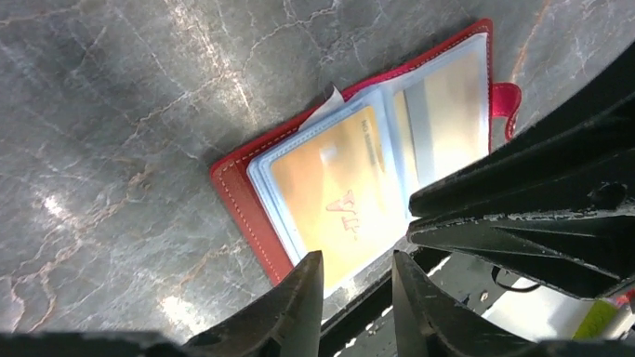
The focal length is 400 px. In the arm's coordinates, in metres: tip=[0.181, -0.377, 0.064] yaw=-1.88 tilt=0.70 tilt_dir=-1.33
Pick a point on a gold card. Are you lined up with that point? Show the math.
Gold card: at (337, 189)
Going straight down, the gripper lands at: (298, 208)
Gap right in the picture ≈ 0.021 m
Gap up in the picture ≈ 0.004 m
Picture right, in the arm's axes = (cos(yaw), sin(yaw)) = (cos(-1.88), sin(-1.88)) = (-0.304, -0.953)
Picture up, in the arm's axes = (-sin(yaw), cos(yaw)) = (0.953, -0.304)
Move = gap right × picture right + gap up × picture up = 0.021 × (-0.304, -0.953) + 0.004 × (0.953, -0.304) = (-0.003, -0.021) m
Target = tip + move = (0.181, -0.377) + (-0.003, -0.021) = (0.178, -0.398) m
Distance to move = √((-0.003)² + (-0.021)²) = 0.021 m
Lined up (within 0.02 m)? 0.021 ≥ 0.02, so no
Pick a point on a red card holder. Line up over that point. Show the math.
Red card holder: at (229, 170)
Going straight down, the gripper lands at: (298, 208)
Gap right in the picture ≈ -0.026 m
Gap up in the picture ≈ 0.024 m
Picture right, in the arm's axes = (cos(yaw), sin(yaw)) = (cos(-1.88), sin(-1.88)) = (-0.304, -0.953)
Picture up, in the arm's axes = (-sin(yaw), cos(yaw)) = (0.953, -0.304)
Move = gap right × picture right + gap up × picture up = -0.026 × (-0.304, -0.953) + 0.024 × (0.953, -0.304) = (0.031, 0.017) m
Target = tip + move = (0.181, -0.377) + (0.031, 0.017) = (0.212, -0.360) m
Distance to move = √(0.031² + 0.017²) = 0.035 m
Lined up before moving (within 0.02 m)? 0.035 ≥ 0.02, so no
